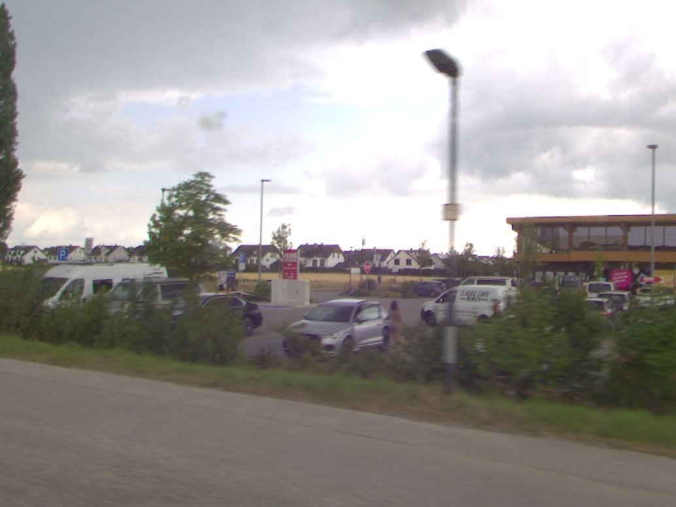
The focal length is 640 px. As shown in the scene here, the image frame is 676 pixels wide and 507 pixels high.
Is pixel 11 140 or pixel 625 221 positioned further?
pixel 625 221

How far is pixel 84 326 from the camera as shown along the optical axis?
1790 cm

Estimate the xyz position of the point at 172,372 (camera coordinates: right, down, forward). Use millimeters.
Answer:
(-2545, 1761, 10077)

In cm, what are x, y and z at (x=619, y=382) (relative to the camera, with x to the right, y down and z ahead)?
(485, 212, 1086)

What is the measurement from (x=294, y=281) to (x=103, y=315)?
78.7ft

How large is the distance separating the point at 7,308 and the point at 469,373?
13.9 metres

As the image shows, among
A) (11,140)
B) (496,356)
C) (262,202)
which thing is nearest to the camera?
(496,356)

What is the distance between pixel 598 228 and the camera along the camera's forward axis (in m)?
69.1

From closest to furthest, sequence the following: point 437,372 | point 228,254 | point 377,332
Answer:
1. point 437,372
2. point 228,254
3. point 377,332

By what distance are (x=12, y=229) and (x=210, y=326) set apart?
33.9m

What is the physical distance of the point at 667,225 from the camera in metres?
65.3

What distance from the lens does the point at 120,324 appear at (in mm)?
16729

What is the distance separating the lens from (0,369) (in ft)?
34.1

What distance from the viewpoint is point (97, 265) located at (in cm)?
2595

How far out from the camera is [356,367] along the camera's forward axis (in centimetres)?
1145

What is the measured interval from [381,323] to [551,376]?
916 centimetres

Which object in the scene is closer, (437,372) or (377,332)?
(437,372)

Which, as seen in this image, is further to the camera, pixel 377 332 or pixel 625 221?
pixel 625 221

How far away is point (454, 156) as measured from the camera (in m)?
7.86

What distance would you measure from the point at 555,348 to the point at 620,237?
2505 inches

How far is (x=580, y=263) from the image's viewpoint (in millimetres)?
70077

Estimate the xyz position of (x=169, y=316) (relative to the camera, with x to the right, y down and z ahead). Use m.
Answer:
(-4.14, 1.50, 16.13)

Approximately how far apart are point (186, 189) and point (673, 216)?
5914 centimetres
